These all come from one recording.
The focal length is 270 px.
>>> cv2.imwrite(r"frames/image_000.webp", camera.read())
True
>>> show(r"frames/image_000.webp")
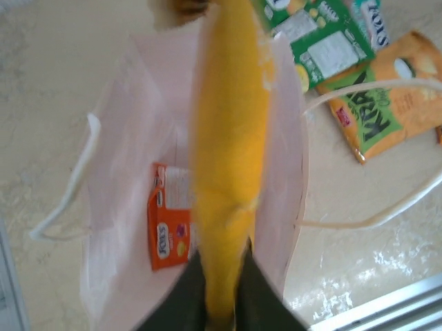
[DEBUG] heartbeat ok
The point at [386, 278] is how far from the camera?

16.1 in

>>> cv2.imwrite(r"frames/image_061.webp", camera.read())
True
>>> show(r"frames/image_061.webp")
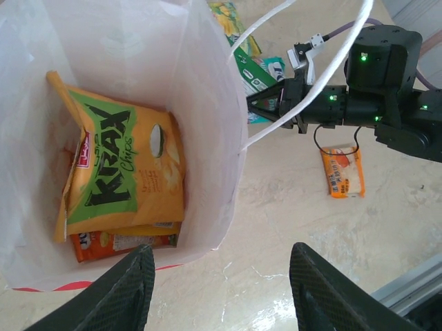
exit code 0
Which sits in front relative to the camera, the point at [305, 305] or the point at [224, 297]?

The point at [305, 305]

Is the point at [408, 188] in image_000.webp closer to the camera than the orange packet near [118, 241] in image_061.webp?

Nope

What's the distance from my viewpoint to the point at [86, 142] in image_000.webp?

17.8 in

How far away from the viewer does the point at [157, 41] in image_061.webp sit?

9.7 in

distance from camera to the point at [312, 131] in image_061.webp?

20.5 in

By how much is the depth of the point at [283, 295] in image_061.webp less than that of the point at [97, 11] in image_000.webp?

2.7 in

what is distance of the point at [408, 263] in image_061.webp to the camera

19.5 in

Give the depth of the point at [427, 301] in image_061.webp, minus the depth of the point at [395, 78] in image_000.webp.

3.0 in

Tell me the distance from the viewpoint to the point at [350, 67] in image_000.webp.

16.9 in

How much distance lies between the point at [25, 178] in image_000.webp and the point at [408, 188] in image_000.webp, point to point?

24.8 in

